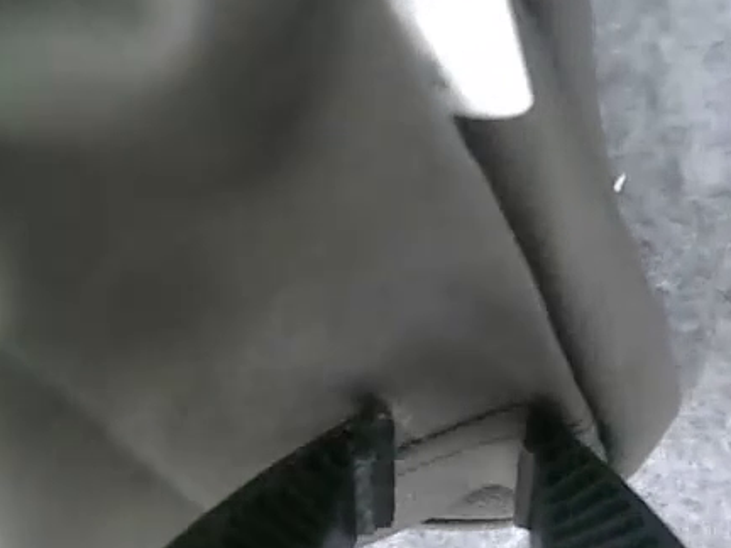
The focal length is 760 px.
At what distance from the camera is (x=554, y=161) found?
11.1cm

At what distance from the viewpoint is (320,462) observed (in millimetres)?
116

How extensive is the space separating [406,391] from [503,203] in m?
0.041

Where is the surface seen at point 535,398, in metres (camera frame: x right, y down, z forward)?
(0.029, 0.021, 0.129)

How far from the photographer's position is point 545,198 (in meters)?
0.114

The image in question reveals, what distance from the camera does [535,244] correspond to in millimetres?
117

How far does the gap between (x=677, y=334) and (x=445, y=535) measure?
7.0 centimetres

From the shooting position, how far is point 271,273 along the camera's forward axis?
0.428ft

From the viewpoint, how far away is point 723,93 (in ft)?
0.353

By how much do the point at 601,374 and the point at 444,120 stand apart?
0.049 meters

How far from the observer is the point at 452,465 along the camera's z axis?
14.5 centimetres

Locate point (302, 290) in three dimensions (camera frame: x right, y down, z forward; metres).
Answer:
(-0.011, 0.003, 0.131)

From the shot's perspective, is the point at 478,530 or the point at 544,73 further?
the point at 478,530

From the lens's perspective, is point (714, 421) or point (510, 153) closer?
point (510, 153)

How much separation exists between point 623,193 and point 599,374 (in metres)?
0.030

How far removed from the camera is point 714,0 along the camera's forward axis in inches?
4.01

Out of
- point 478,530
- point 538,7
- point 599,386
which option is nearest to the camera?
point 538,7

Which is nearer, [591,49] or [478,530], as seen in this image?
[591,49]

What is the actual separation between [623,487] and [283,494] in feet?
0.158

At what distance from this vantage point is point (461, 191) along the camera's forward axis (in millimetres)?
116

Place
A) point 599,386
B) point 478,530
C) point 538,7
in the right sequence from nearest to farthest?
1. point 538,7
2. point 599,386
3. point 478,530

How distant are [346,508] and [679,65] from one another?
8.1 cm

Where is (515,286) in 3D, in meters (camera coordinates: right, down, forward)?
(0.024, 0.002, 0.119)
